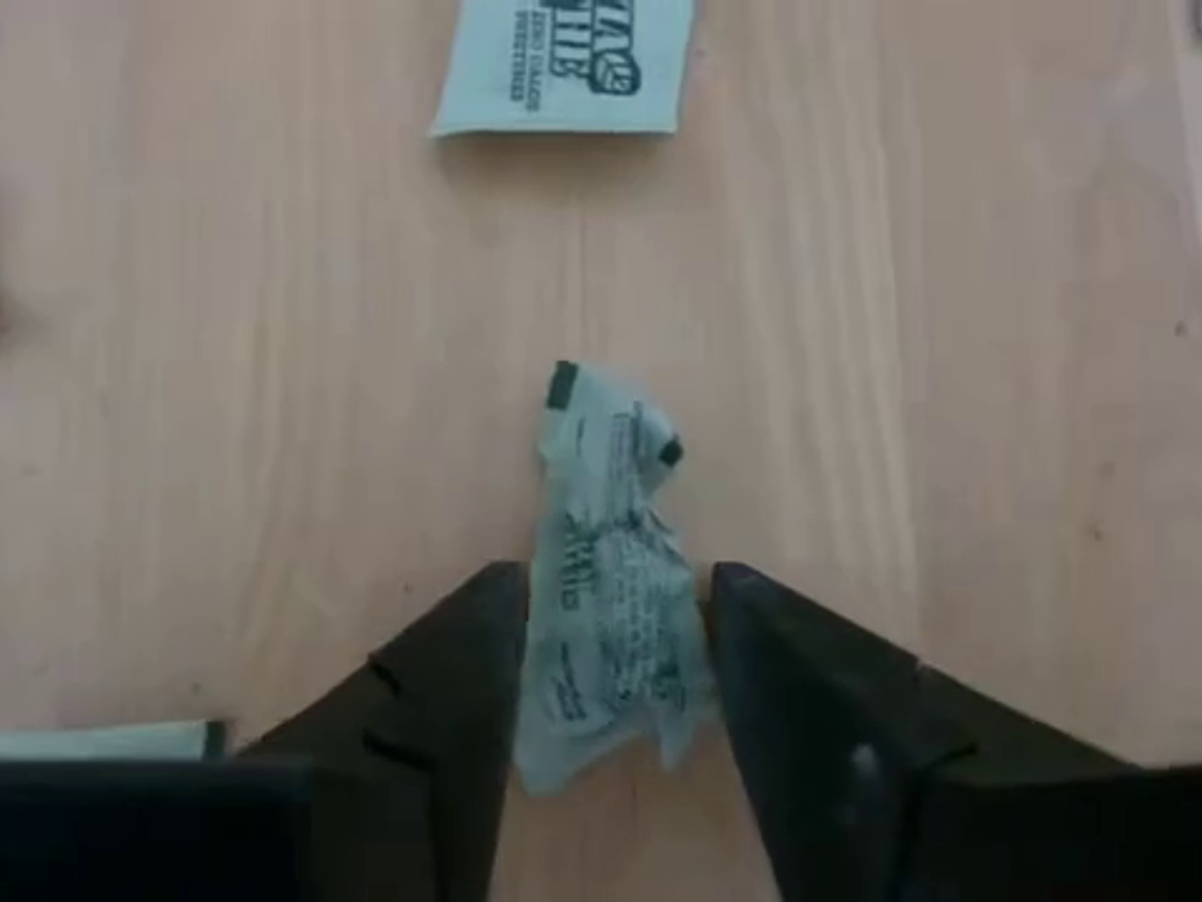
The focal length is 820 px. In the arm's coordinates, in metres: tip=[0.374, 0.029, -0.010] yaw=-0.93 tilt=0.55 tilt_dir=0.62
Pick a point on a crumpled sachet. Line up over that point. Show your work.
Crumpled sachet: at (609, 542)
Spot straight below the gripper: (610, 591)
Error right in the image ≈ 0.000 m
Error up in the image ≈ 0.006 m
Image right, in the arm's axes = (cos(yaw), sin(yaw)) = (cos(-0.93), sin(-0.93)) = (0.598, -0.802)
Image up, in the arm's axes = (-sin(yaw), cos(yaw)) = (0.802, 0.598)
Move = error right · image right + error up · image up = 0.000 · (0.598, -0.802) + 0.006 · (0.802, 0.598) = (0.005, 0.004) m
Goal = tip + move = (0.374, 0.029) + (0.005, 0.004) = (0.379, 0.033) m
Distance to move = √(0.005² + 0.004²) = 0.006 m
Already lined up (within 0.02 m)? 0.006 < 0.02, so yes
